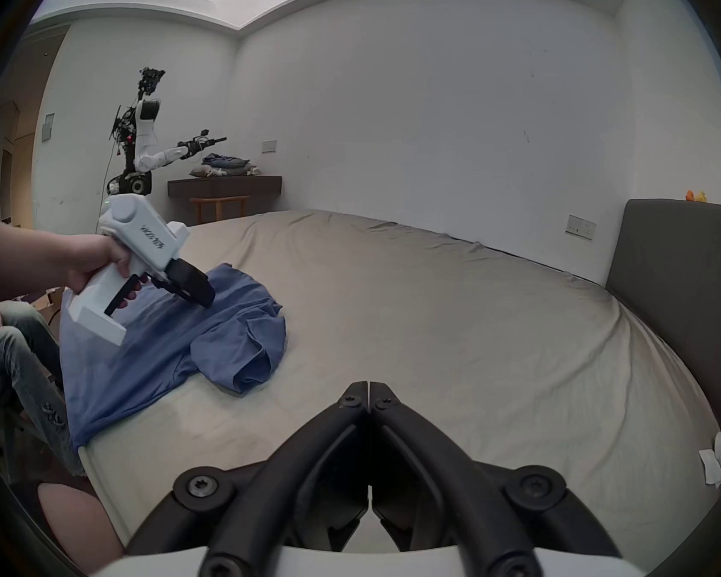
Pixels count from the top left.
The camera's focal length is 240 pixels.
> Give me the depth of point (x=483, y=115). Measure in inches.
37.5 inches.
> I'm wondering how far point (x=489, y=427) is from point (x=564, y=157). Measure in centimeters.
134.9 centimeters.
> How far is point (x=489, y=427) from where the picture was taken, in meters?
0.224 meters.
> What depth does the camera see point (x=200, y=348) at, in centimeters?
27.3 centimeters.
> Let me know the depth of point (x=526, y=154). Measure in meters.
0.923 meters.
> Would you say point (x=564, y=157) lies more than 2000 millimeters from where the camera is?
No.
